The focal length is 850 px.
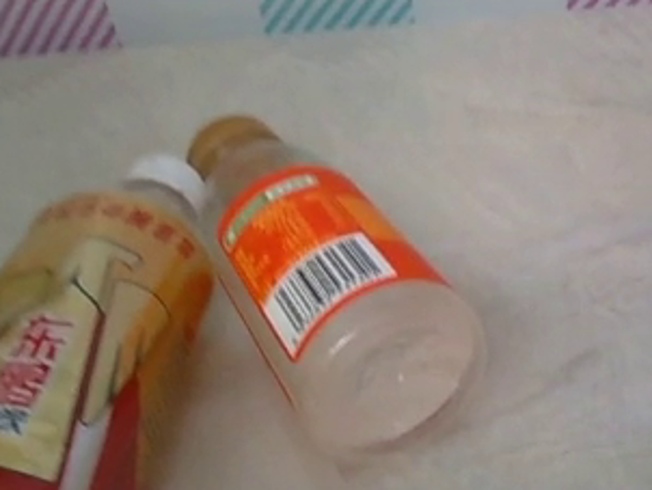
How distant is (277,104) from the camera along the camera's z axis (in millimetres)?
431

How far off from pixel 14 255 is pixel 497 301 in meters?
0.16

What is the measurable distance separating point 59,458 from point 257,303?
0.07 m

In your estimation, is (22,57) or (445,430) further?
(22,57)

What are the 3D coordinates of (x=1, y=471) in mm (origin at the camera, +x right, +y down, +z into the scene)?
(-76, 54, 214)

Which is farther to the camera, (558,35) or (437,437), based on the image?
(558,35)

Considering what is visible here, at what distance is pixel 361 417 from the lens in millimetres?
245

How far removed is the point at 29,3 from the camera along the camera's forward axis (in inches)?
20.19

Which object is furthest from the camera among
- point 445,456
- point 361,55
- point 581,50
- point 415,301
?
point 361,55

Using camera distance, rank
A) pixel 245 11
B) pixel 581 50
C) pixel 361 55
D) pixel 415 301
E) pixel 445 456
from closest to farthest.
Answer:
pixel 415 301 → pixel 445 456 → pixel 581 50 → pixel 361 55 → pixel 245 11

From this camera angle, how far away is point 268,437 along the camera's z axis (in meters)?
0.28

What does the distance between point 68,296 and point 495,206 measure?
0.17m

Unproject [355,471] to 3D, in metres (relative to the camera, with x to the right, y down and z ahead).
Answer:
(0.010, 0.070, 0.264)

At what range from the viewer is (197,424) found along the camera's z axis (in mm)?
291

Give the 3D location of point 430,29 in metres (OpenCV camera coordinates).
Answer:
(0.058, -0.118, 0.462)

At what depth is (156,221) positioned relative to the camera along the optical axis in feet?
0.94

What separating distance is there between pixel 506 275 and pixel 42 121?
0.871 ft

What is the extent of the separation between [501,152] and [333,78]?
0.11 metres

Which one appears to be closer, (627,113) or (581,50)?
(627,113)

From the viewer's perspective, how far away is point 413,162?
37.6cm

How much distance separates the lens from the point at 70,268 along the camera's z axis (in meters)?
0.26

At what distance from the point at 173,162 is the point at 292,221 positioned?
0.08 m

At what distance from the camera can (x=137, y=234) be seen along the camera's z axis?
10.91 inches
